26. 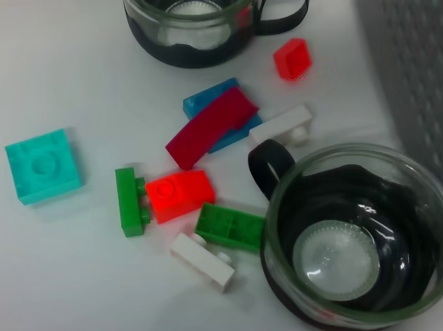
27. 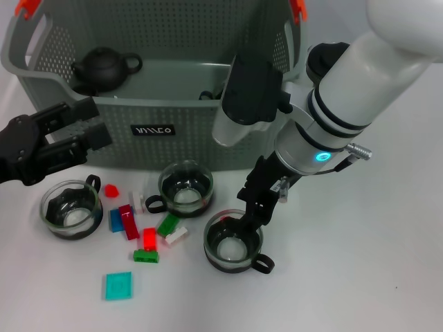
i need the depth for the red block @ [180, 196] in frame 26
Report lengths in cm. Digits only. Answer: 24.6
